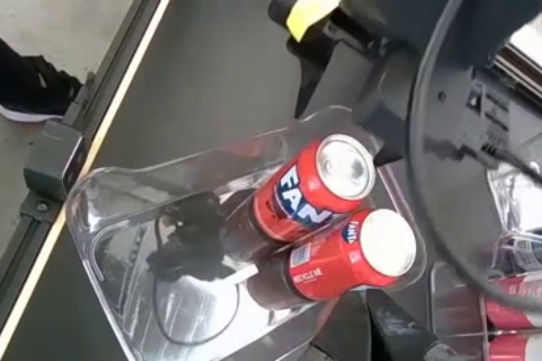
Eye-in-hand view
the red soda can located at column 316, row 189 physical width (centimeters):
6.1
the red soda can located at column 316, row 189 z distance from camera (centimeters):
32.2
